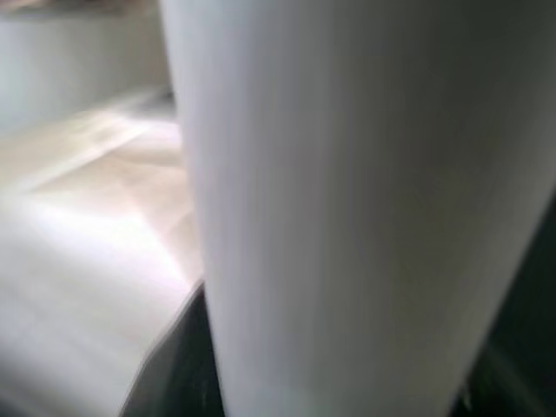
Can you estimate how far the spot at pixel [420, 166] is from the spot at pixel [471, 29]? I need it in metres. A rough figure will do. 0.02 meters
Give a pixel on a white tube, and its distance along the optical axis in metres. [347, 208], 0.05 meters
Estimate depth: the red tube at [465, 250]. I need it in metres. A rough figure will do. This photo doesn't show any red tube.
